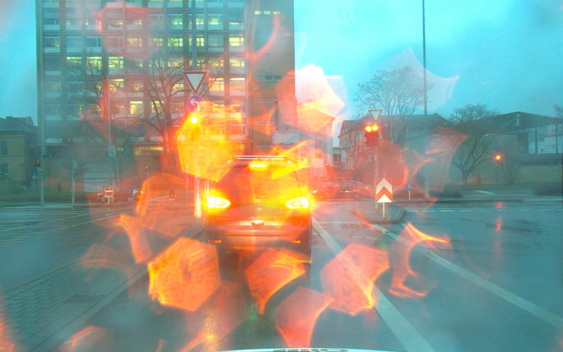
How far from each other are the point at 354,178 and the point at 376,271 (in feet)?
9.58

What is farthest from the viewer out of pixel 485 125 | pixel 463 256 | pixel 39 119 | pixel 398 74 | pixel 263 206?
pixel 39 119

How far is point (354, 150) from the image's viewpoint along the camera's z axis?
15411 millimetres

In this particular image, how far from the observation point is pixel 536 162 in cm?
5805

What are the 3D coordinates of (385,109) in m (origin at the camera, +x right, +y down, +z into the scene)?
(3.81, -2.33, 18.14)

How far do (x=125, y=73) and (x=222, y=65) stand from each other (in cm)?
302

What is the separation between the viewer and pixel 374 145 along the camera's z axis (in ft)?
50.4

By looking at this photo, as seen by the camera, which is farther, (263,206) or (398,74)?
(398,74)

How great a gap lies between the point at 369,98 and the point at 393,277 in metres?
6.81

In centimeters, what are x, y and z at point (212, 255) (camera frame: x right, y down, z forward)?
(-116, 124, 746)

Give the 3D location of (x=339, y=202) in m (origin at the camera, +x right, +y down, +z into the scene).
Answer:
(1.74, 0.92, 15.46)

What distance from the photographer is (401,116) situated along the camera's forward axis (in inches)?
594

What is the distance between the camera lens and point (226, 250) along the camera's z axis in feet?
24.6

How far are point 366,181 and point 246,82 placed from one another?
4.98m

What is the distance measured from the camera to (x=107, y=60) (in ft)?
47.6

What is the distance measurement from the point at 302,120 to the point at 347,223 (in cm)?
356

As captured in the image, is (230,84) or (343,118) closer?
(230,84)

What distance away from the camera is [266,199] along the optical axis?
756 centimetres

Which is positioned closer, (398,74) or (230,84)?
(230,84)

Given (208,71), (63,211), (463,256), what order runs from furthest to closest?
(63,211), (208,71), (463,256)

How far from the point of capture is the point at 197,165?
221ft

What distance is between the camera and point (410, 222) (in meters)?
15.1

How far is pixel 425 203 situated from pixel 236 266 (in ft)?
30.2
